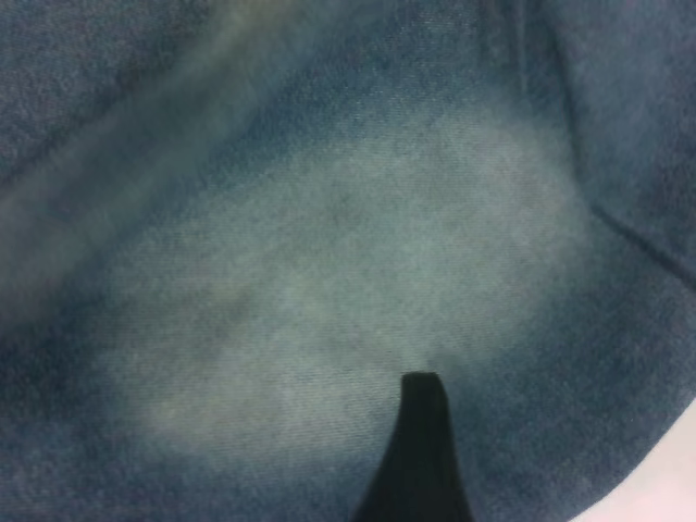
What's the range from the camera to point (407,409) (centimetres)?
Roughly 11cm
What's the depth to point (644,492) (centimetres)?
Roughly 20cm
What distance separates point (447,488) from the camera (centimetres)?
Roughly 9cm
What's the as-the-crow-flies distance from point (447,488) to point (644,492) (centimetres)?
Roughly 14cm
